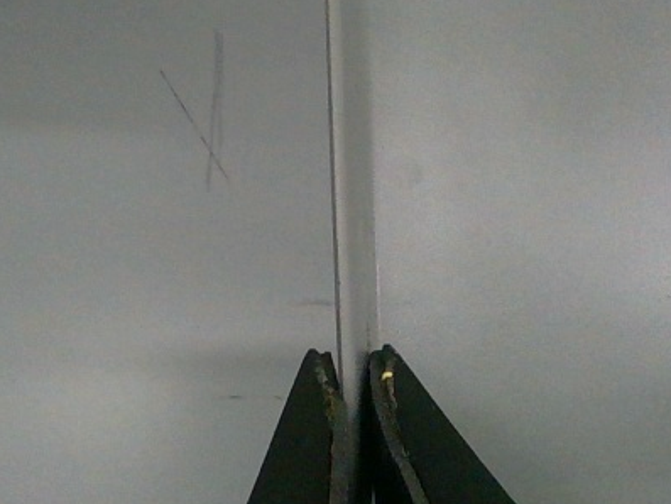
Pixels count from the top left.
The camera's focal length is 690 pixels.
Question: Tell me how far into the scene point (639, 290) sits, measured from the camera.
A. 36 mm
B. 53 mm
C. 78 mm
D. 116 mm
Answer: D

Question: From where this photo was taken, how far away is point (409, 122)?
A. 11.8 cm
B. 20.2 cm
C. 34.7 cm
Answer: A

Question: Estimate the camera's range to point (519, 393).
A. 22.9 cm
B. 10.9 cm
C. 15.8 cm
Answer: B

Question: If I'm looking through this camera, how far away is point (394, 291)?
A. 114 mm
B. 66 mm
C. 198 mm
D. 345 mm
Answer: A

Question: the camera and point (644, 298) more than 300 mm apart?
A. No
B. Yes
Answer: A

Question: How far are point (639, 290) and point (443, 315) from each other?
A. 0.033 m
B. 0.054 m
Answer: A

